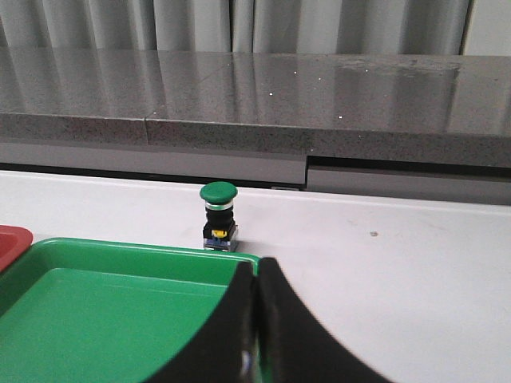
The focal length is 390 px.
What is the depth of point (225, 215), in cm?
40.0
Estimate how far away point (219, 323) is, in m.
0.080
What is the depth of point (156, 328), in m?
0.336
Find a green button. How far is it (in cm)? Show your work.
Position in the image: (217, 193)
Opposite edges: (200, 192), (236, 192)
Size in the image = 236 - 200 = 36 px
Actual size ≈ 3.6 cm
Distance from the camera = focal length · actual size / size in the image = 390 · 3.6 / 36 = 39.0 cm
